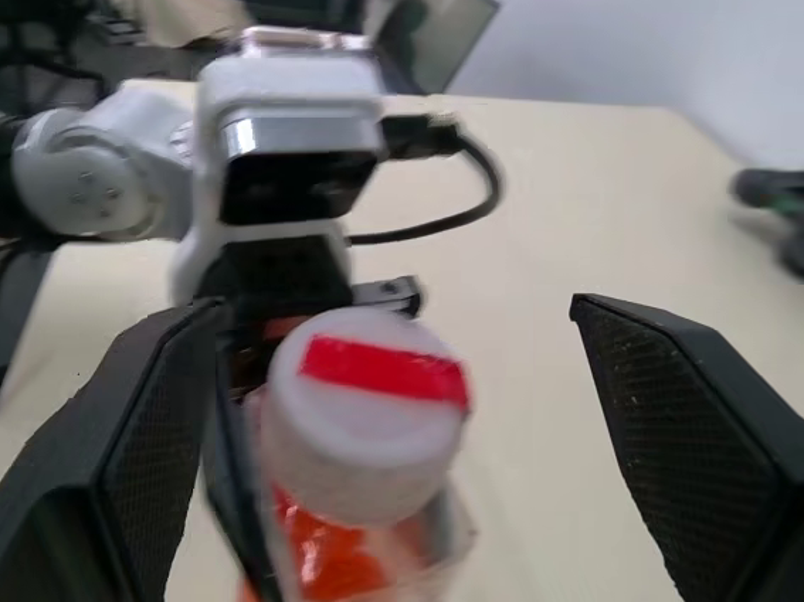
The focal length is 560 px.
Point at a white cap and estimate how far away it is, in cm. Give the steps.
Location: (366, 402)
Edge pixels: (336, 520), (388, 312)
Size in the image = sqrt((388 - 336)**2 + (520 - 312)**2) = 214 px
Physical size ~ 4.3 cm
Distance from the camera = focal length * physical size / size in the image = 560 * 4.3 / 214 = 11.3 cm
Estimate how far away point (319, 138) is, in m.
0.140
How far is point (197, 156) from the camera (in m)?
0.161
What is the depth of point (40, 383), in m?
0.324
